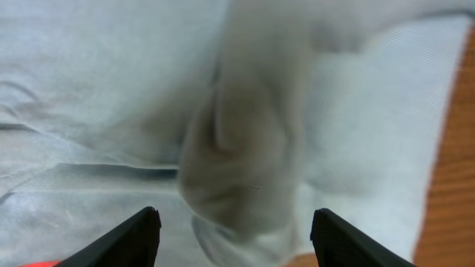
fingertips → the cloth near column 107, row 61 (millimetres) ... 99
